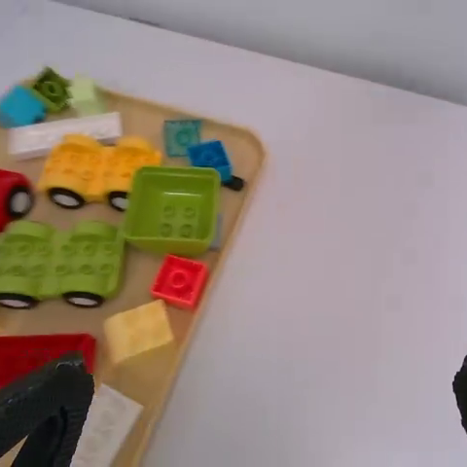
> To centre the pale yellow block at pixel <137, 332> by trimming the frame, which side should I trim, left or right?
right
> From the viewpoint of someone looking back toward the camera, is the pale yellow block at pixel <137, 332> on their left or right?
right
